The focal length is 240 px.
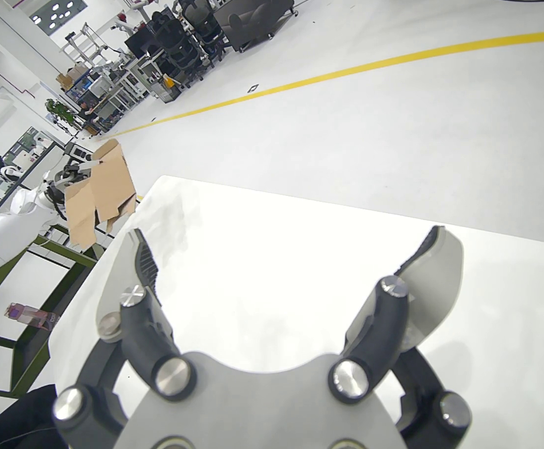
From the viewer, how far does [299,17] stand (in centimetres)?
297.3

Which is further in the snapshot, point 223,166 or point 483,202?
point 223,166

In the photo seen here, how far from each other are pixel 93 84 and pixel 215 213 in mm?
4736

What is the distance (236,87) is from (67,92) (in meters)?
3.304

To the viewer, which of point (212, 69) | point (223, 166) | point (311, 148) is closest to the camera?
point (311, 148)

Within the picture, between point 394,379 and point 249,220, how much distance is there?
314 mm

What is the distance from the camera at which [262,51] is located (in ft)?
9.406

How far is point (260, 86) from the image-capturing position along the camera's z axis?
90.37 inches

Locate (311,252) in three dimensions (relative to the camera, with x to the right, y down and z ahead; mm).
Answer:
(55, 38, 334)

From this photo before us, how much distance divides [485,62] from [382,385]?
5.481 ft

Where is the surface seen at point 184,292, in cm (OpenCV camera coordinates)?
(-16.2, 12.4, 43.7)

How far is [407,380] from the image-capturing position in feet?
0.247

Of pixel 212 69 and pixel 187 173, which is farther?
pixel 212 69

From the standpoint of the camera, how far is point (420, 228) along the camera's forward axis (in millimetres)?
270

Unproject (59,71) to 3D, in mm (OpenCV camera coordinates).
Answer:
(-3661, -2620, 3595)

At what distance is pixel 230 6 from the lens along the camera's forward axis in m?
2.426

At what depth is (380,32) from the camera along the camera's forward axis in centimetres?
175.4

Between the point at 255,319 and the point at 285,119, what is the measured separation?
1.708m

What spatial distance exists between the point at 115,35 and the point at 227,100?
3.692 m

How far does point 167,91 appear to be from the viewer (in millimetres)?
3188

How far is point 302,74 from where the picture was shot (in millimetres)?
2007

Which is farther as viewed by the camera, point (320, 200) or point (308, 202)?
point (320, 200)

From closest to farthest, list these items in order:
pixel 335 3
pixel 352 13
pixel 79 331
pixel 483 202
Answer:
pixel 79 331, pixel 483 202, pixel 352 13, pixel 335 3
